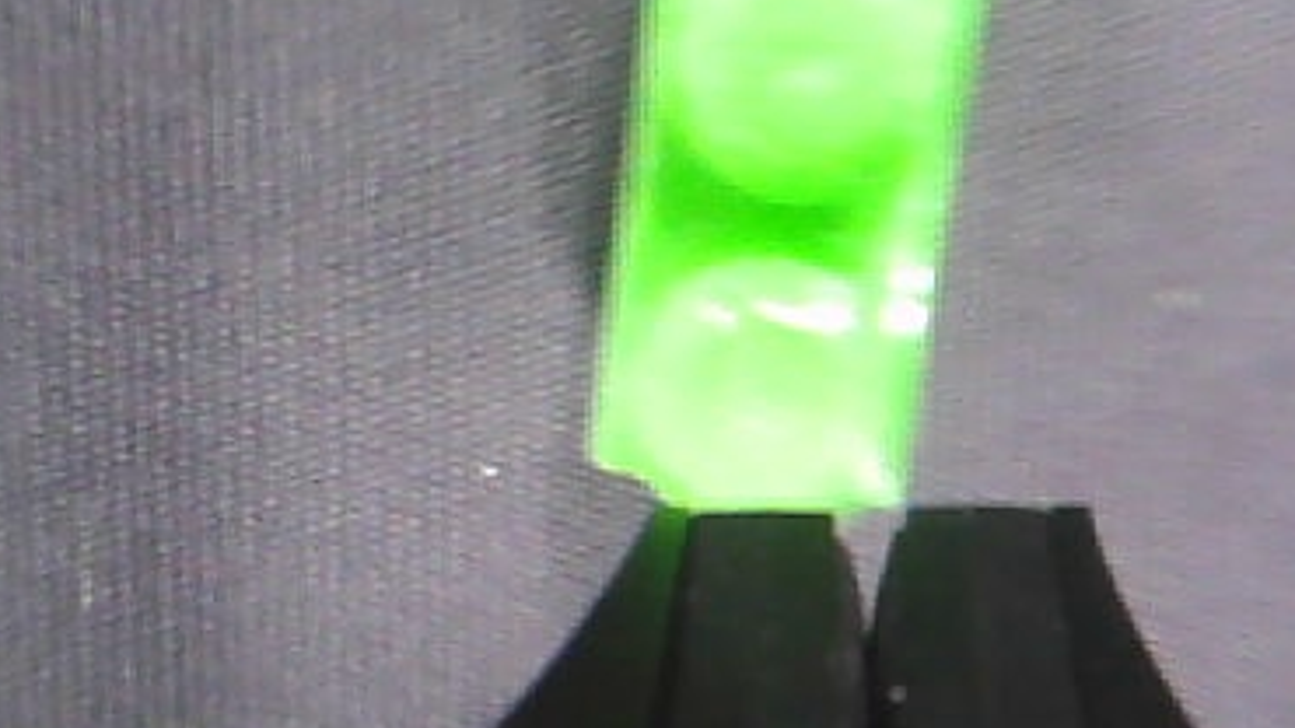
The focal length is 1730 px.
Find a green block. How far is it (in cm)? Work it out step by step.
Location: (792, 194)
Opposite edges: (619, 172), (945, 218)
Size in pixels = √((945 − 619)² + (218 − 172)²) = 329 px
True size ≈ 3.0 cm
Depth = focal length × true size ÷ size in pixels = 1730 × 3.0 ÷ 329 = 15.8 cm
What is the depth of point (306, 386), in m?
0.20
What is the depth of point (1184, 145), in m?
0.20
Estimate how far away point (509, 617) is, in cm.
20.6
